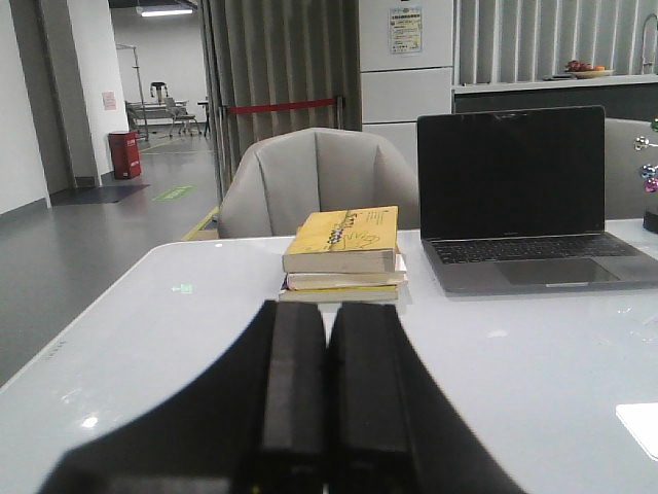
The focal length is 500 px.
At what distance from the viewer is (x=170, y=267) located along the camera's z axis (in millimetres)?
797

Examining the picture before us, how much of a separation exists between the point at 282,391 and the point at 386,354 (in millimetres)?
21

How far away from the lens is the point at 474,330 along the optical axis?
551 millimetres

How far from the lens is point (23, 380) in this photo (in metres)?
0.508

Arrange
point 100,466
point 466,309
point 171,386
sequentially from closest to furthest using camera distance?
point 100,466
point 171,386
point 466,309

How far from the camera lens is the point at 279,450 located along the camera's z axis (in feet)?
0.231

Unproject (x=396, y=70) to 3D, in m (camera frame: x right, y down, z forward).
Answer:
(0.401, -0.927, 3.054)

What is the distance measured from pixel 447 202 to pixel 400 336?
742 millimetres

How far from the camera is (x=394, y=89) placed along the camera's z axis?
308.8cm

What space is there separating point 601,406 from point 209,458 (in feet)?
1.476

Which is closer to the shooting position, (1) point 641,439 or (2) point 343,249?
(1) point 641,439

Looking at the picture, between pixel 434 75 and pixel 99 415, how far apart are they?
291.6cm

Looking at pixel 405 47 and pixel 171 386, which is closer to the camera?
pixel 171 386

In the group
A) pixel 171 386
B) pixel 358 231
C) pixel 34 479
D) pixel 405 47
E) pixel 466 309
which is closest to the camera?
pixel 34 479

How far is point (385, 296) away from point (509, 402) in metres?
0.224

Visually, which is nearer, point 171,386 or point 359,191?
point 171,386

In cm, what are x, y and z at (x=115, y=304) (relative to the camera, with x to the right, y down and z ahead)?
(-28.3, 10.6, 67.1)

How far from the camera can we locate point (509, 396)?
1.444ft

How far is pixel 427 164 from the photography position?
0.812m

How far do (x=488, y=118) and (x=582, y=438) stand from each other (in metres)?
0.534

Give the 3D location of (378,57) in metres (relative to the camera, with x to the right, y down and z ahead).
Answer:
(0.295, -1.004, 3.046)

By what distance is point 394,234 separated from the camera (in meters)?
0.673

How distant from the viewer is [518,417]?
413 millimetres
